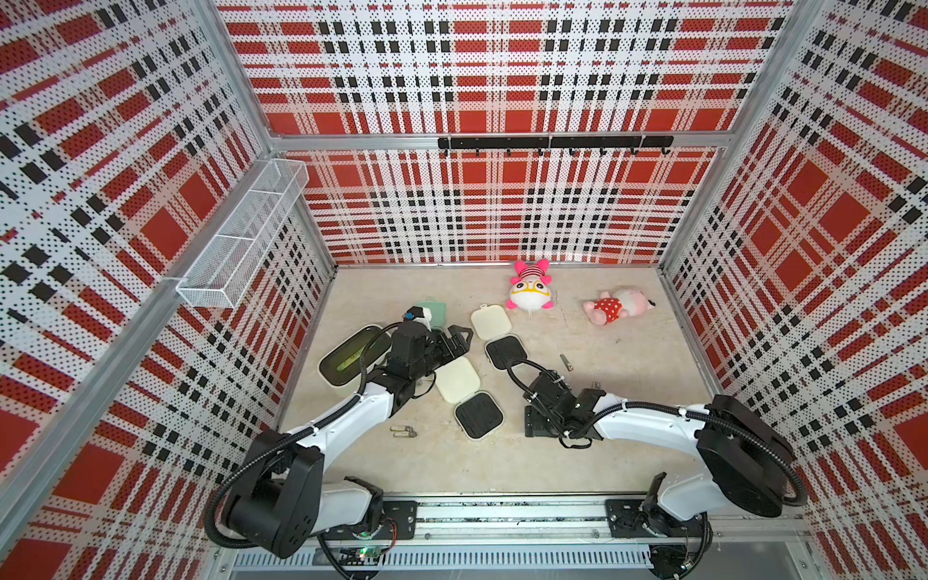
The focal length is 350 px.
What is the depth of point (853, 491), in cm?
65.0
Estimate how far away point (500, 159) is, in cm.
98.1
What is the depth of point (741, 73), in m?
0.810
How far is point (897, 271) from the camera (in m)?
0.574
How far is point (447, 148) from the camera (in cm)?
90.4
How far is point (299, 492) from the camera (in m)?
0.414
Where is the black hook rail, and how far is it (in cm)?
(477, 143), 89.3 cm
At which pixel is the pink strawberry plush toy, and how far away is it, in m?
(607, 310), 1.031 m
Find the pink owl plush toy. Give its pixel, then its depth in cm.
(530, 290), 106.8 cm
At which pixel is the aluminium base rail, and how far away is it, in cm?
(425, 537), 73.2 cm
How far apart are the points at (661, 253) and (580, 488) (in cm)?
83.4
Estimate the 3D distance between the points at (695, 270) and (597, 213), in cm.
35.8
